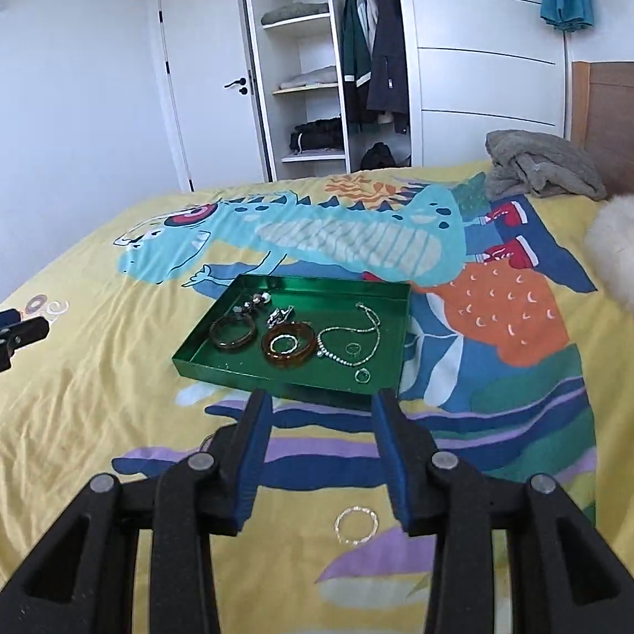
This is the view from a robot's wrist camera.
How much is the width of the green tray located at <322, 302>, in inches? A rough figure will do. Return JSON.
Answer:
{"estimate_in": 12}
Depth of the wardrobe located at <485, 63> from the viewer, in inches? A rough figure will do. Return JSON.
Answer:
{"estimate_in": 41}
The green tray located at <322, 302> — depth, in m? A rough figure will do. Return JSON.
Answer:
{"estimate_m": 0.55}
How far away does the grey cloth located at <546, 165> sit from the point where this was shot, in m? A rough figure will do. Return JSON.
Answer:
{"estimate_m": 0.59}
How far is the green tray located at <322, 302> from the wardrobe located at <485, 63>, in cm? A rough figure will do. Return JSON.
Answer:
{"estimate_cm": 134}
